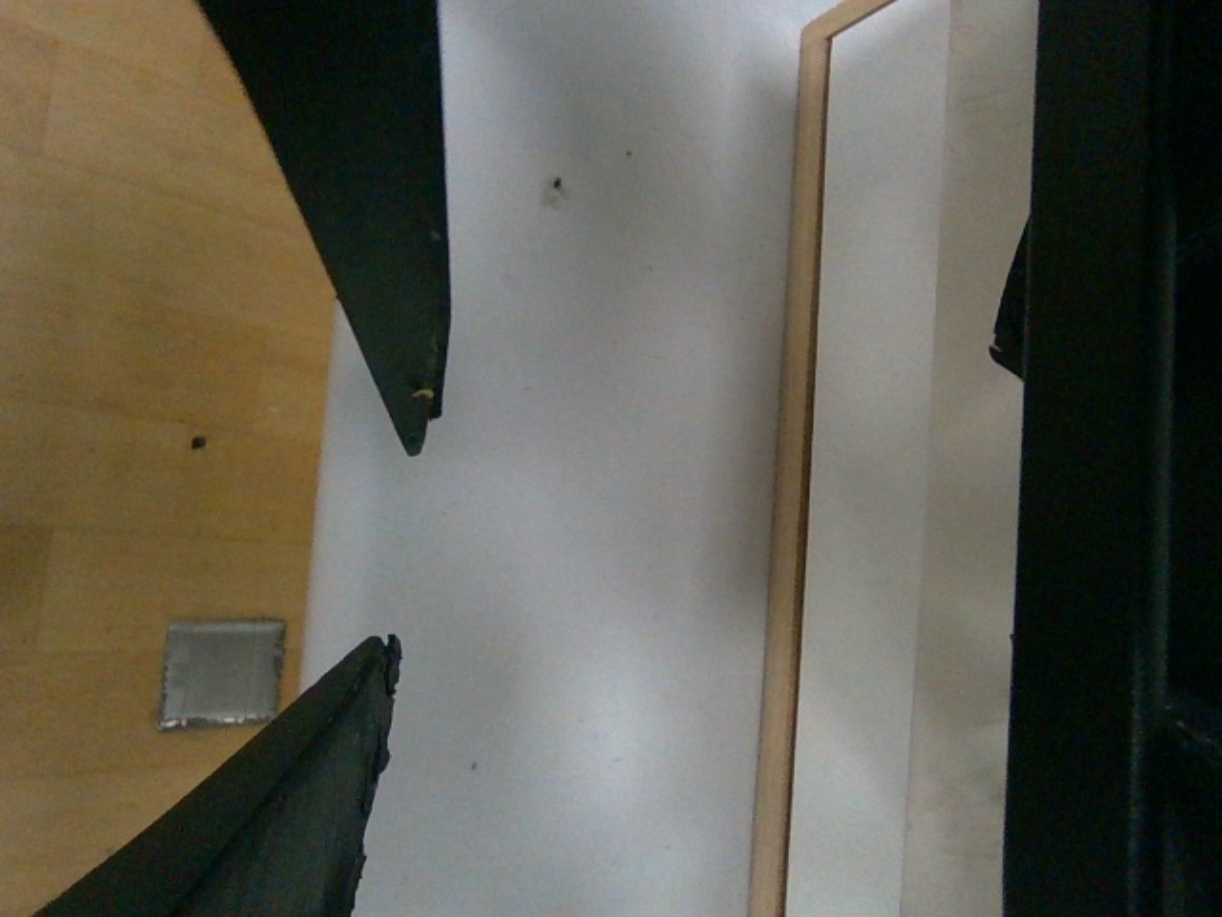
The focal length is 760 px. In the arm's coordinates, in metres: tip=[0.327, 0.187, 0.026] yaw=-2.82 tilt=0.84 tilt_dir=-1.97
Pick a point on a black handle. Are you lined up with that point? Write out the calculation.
Black handle: at (1108, 575)
Going straight down, the gripper lands at: (349, 572)
Offset right in the image ≈ 0.021 m
Offset up in the image ≈ 0.011 m
Image right, in the arm's axes = (cos(yaw), sin(yaw)) = (cos(-2.82), sin(-2.82)) = (-0.949, -0.316)
Image up, in the arm's axes = (-sin(yaw), cos(yaw)) = (0.316, -0.949)
Move = offset right × image right + offset up × image up = 0.021 × (-0.949, -0.316) + 0.011 × (0.316, -0.949) = (-0.016, -0.017) m
Goal = tip + move = (0.327, 0.187) + (-0.016, -0.017) = (0.311, 0.170) m
Distance to move = √((-0.016)² + (-0.017)²) = 0.023 m
Lined up (within 0.02 m)? 0.023 ≥ 0.02, so no
